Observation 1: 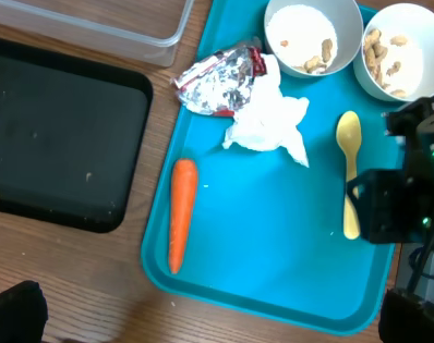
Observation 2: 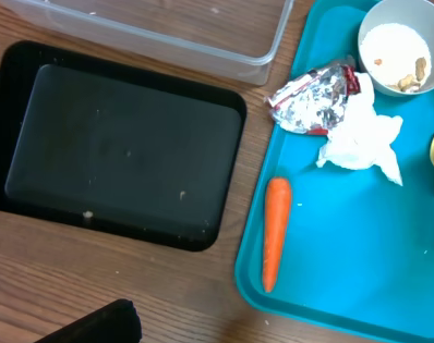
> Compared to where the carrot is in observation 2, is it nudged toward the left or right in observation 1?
left
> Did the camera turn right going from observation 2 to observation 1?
yes
